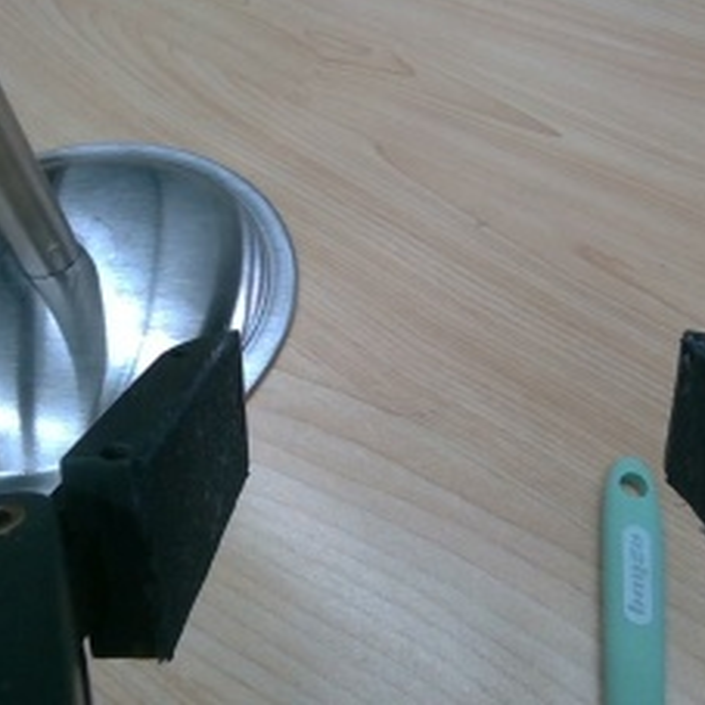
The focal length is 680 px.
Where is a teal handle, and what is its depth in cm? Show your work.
Location: (628, 535)
Edge pixels: (604, 580), (663, 580)
Apparent size = 663 - 604 = 59 px
Real size ≈ 1.5 cm
Distance = focal length × real size / apparent size = 680 × 1.5 / 59 = 17.3 cm
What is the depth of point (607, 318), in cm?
22.2
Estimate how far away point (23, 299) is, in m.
0.216
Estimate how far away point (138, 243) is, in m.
0.231
